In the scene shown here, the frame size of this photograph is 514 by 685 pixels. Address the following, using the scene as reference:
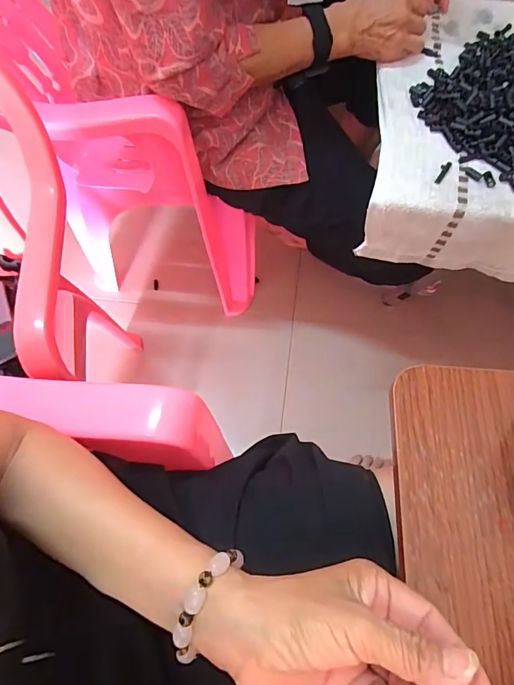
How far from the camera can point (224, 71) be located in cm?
46.8

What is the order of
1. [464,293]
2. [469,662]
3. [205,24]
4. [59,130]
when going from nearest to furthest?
[469,662]
[205,24]
[59,130]
[464,293]

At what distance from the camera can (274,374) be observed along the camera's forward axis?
92.3 cm

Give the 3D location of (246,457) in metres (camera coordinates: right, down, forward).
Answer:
(-0.009, 0.118, 0.451)

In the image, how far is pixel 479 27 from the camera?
55.7 cm

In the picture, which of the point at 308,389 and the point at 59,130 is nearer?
the point at 59,130

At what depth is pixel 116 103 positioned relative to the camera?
52.2cm

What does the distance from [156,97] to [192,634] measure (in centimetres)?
53.9

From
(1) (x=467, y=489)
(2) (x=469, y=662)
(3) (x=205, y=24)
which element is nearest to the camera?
(2) (x=469, y=662)

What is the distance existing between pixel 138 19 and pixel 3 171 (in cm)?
44.2

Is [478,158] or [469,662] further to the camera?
[478,158]

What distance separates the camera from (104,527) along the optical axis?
0.931ft

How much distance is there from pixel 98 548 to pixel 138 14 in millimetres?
478

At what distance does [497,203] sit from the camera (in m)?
0.44

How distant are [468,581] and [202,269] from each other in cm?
82.8

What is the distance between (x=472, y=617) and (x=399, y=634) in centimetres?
8.2

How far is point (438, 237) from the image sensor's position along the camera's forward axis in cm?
48.4

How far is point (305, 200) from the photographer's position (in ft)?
2.03

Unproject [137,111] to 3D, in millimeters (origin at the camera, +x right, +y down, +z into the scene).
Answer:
(-143, -279, 508)

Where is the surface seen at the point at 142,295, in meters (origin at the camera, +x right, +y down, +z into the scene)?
(-0.250, -0.106, 0.952)

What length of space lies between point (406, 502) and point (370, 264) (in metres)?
0.44

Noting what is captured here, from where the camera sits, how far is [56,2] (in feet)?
1.74

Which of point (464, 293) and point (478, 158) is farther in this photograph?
point (464, 293)
